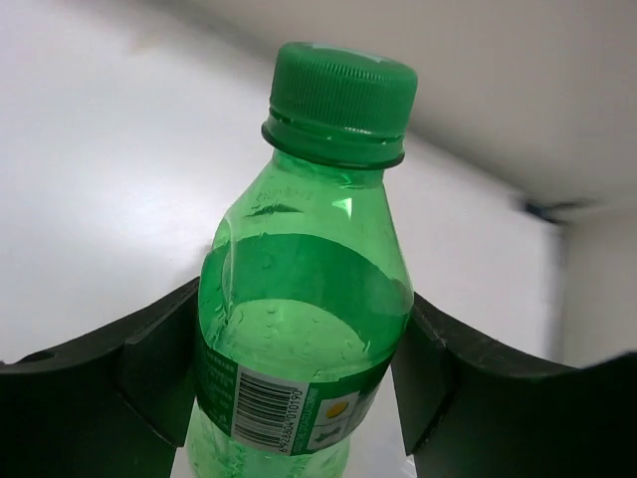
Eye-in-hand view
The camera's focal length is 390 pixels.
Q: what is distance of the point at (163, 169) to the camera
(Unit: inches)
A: It's about 18.9 in away.
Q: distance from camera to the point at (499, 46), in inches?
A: 18.2 in from the camera.
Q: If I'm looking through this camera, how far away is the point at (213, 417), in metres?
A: 0.111 m, roughly.
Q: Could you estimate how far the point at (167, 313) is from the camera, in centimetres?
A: The point at (167, 313) sits about 10.3 cm away.
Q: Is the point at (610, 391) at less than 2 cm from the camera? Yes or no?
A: no
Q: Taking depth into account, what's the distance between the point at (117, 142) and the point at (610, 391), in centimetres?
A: Around 51.0 cm.
